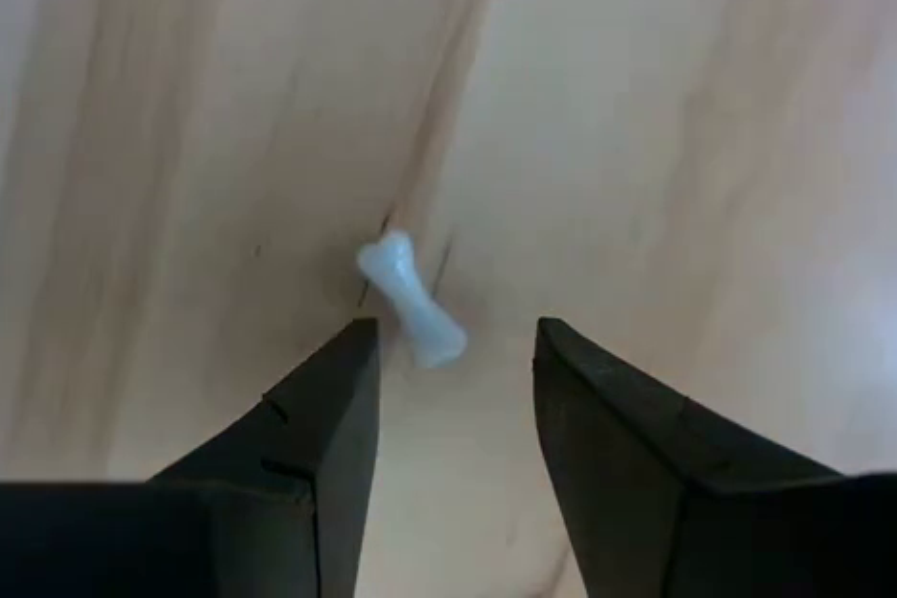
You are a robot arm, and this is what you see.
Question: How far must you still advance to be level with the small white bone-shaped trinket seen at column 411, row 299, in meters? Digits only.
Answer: 0.006

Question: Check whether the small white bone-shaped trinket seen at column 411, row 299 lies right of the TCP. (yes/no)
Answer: no

